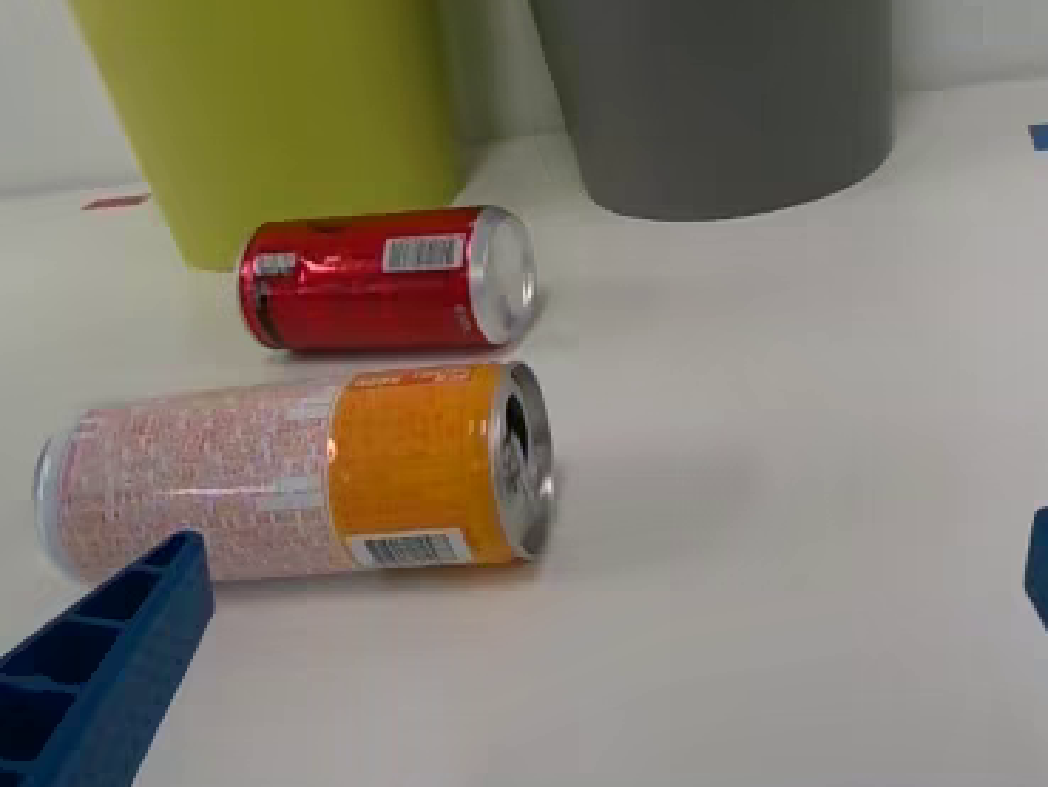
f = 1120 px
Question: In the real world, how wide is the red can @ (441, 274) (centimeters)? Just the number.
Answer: 5.0

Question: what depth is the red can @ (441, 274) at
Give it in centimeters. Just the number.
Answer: 39.9

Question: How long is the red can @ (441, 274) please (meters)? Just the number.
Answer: 0.112

